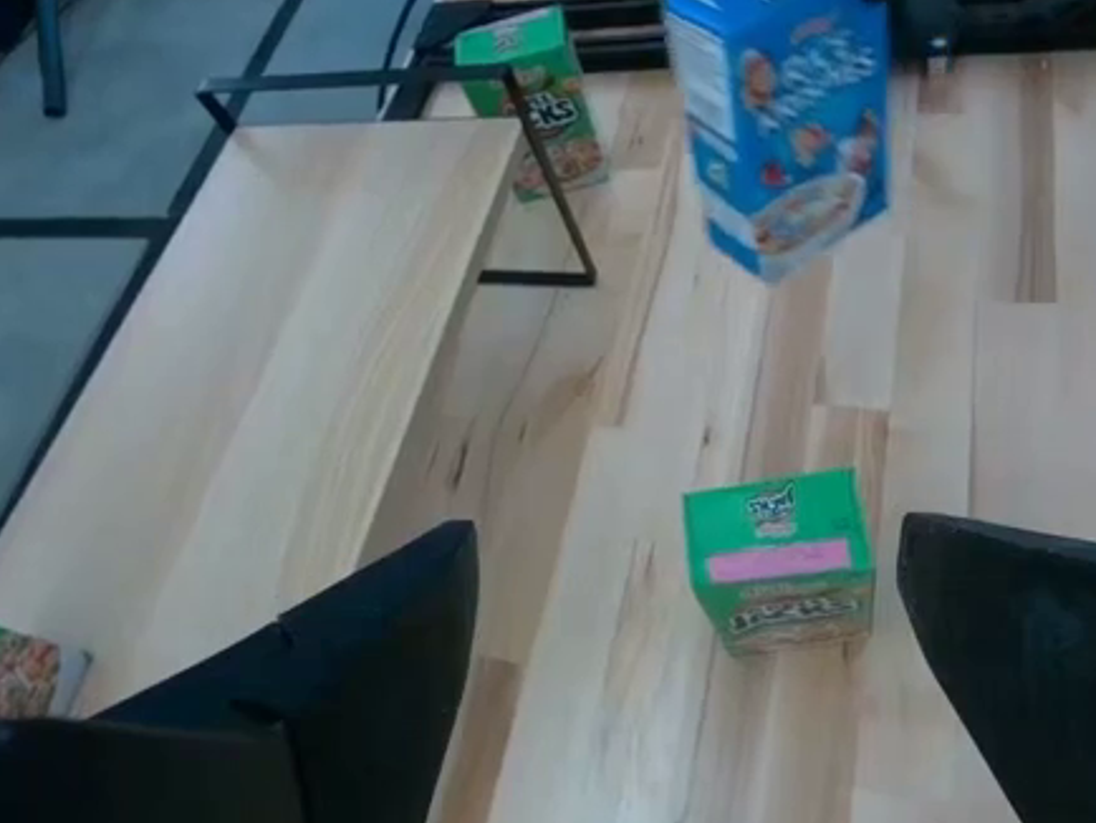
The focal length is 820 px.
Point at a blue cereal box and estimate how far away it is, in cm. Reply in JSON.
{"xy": [774, 31], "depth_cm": 28.1}
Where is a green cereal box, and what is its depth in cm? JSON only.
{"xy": [781, 554], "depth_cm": 32.1}
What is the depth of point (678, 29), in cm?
29.5
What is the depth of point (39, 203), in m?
2.216
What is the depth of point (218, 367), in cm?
40.8
